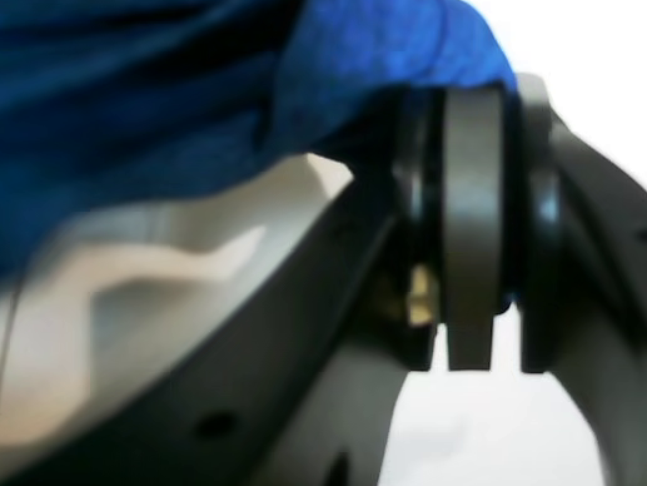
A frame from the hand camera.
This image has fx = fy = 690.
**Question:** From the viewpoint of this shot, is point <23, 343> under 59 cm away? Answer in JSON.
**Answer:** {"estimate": true}

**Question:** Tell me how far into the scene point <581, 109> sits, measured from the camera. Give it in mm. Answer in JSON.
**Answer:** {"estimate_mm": 277}

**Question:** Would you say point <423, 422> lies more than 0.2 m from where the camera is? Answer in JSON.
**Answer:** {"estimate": true}

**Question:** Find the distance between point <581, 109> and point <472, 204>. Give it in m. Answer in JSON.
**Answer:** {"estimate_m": 0.21}

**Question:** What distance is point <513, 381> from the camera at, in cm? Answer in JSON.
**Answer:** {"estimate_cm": 30}

